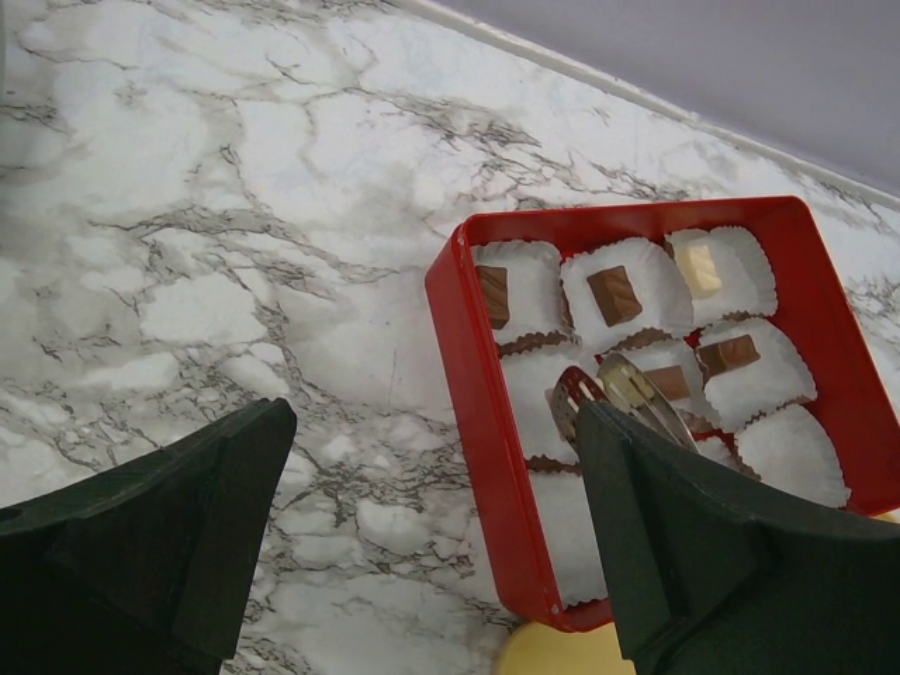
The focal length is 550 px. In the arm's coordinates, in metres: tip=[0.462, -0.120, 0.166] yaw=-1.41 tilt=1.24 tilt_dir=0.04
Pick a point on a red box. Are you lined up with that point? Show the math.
Red box: at (854, 411)
Going straight down, the gripper lands at: (347, 475)
Offset right in the picture ≈ 0.307 m
Offset up in the picture ≈ 0.043 m
Picture right, in the arm's axes = (cos(yaw), sin(yaw)) = (cos(-1.41), sin(-1.41)) = (0.160, -0.987)
Picture up, in the arm's axes = (-sin(yaw), cos(yaw)) = (0.987, 0.160)
Move = offset right × picture right + offset up × picture up = 0.307 × (0.160, -0.987) + 0.043 × (0.987, 0.160) = (0.092, -0.296) m
Target = tip + move = (0.462, -0.120) + (0.092, -0.296) = (0.554, -0.416) m
Distance to move = √(0.092² + (-0.296)²) = 0.310 m
Lined up (within 0.02 m)? 0.310 ≥ 0.02, so no
